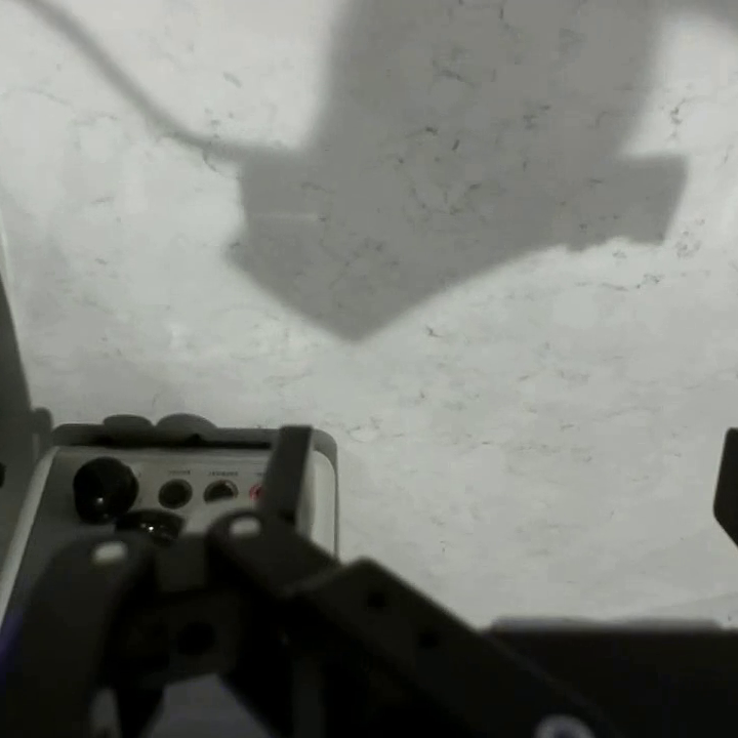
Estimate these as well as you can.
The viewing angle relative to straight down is 51°.
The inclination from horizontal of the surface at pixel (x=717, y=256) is 0°.
